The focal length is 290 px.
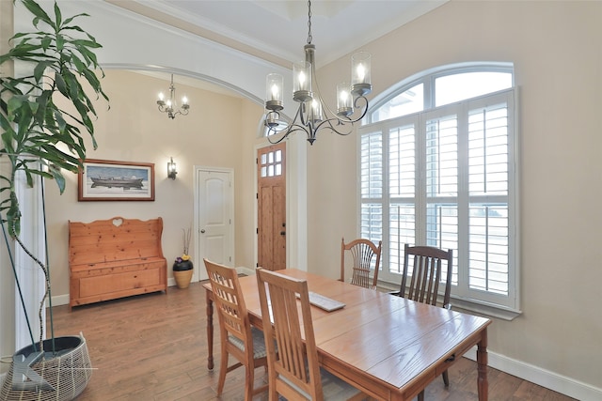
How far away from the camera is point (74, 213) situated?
165 inches

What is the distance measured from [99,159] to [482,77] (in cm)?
496

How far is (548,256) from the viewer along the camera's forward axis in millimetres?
2137

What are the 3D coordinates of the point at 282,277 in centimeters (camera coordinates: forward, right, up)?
(135, -8, -36)

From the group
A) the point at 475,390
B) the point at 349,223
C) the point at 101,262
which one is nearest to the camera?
the point at 475,390

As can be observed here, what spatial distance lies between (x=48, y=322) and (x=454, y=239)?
456 cm

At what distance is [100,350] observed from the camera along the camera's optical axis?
282 cm

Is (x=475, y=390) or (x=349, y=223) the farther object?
(x=349, y=223)

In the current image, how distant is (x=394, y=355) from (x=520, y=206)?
1720 mm

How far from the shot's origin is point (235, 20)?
119 inches

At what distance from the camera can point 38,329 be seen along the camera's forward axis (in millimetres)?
2367

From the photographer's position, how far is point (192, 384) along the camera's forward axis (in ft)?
7.47

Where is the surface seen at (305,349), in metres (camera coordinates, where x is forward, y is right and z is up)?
(1.44, 0.02, -0.74)

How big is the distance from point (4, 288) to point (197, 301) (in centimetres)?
230

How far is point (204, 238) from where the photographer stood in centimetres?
539

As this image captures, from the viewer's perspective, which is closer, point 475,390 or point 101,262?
point 475,390

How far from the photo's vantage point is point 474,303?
8.11ft

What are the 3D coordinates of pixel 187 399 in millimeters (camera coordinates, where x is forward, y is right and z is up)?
(2102, -816, -1435)

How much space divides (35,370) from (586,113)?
4079 millimetres

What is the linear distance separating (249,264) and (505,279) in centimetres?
422

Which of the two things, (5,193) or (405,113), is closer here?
(5,193)

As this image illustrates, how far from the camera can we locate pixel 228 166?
567cm

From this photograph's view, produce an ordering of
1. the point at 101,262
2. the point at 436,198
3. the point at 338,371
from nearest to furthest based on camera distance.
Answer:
the point at 338,371
the point at 436,198
the point at 101,262
